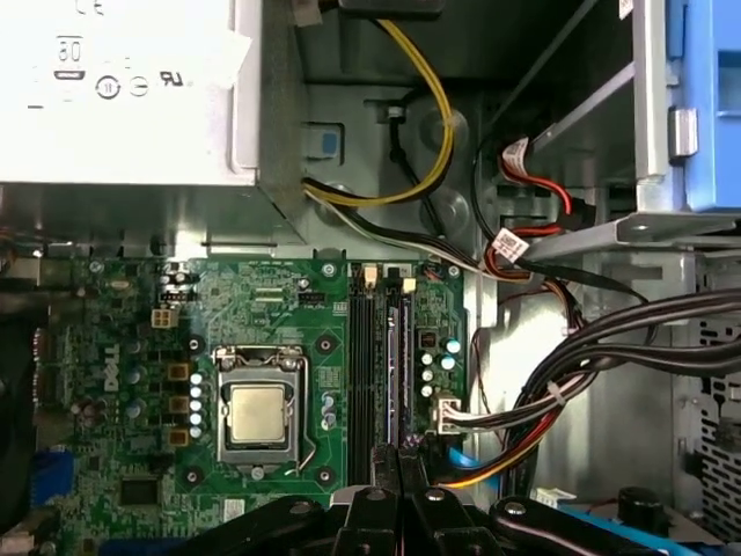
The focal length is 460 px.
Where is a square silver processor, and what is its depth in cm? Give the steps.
Pixel: (256, 419)
Edges: (257, 385), (257, 443)
Apparent span = 443 - 385 = 58 px
Actual span ~ 3.3 cm
Depth = focal length * actual span / apparent span = 460 * 3.3 / 58 = 26.2 cm
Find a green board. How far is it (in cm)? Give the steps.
Pixel: (127, 390)
Edges: (63, 407), (345, 407)
Apparent span = 345 - 63 = 282 px
Actual span ~ 16.0 cm
Depth = focal length * actual span / apparent span = 460 * 16.0 / 282 = 26.1 cm
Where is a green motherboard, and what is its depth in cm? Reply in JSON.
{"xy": [222, 385], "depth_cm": 25.8}
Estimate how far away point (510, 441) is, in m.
0.225
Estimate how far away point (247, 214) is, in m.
0.173
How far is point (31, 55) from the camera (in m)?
0.123
